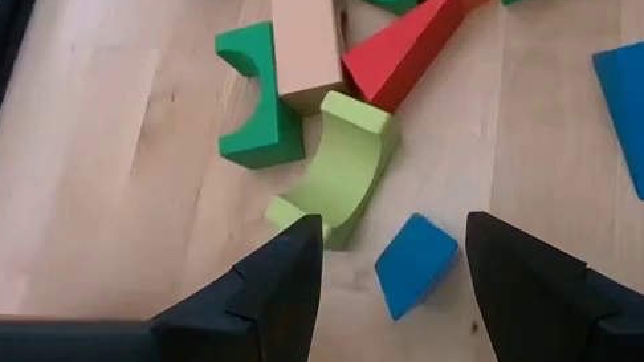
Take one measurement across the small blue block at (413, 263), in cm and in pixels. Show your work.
Physical size ≈ 3.4 cm
Endpoints: (385, 299), (440, 230)
Size in pixels = √((440 - 385)² + (299 - 230)²) = 88 px
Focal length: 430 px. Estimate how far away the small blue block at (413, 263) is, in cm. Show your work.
Distance from the camera = focal length × physical size / size in pixels = 430 × 3.4 / 88 = 16.6 cm
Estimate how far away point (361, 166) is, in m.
0.19
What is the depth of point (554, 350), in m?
0.07
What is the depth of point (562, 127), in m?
0.18
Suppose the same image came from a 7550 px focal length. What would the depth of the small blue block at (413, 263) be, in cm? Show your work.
Distance from the camera = focal length × physical size / size in pixels = 7550 × 3.4 / 88 = 291.7 cm
